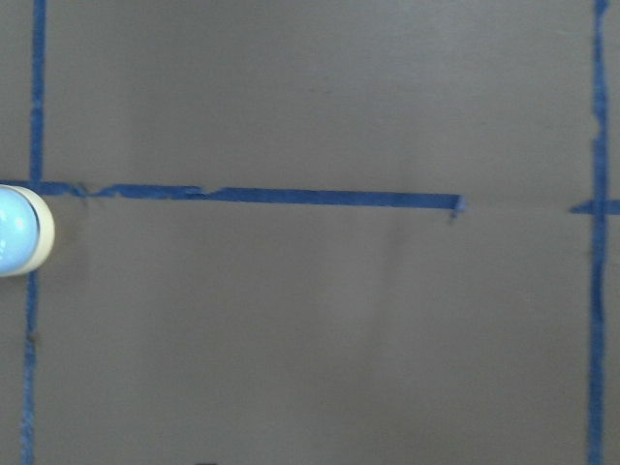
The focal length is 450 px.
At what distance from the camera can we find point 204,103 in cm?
32.2

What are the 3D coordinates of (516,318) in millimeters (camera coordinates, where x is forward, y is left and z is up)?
(307, -141, -60)

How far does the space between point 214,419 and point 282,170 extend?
18.4 centimetres

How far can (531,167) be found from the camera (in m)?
0.307

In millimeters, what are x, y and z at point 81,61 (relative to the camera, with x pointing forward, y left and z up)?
(328, 168, 125)

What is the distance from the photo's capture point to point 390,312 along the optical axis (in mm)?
312

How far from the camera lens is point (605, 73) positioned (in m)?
0.306

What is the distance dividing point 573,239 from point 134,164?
31.3cm

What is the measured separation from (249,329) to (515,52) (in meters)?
0.269

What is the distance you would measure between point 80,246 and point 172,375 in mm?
115

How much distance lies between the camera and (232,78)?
0.321 meters

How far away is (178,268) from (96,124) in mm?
122

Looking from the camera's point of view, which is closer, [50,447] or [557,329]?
[557,329]

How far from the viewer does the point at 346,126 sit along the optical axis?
1.037 ft

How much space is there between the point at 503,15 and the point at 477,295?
196mm

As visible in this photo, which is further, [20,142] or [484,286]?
[20,142]

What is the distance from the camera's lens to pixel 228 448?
1.046ft

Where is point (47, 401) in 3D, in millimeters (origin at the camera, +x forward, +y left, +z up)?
(328, 193, -125)

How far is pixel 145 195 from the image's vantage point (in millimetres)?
324

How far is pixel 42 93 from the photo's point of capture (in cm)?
33.0
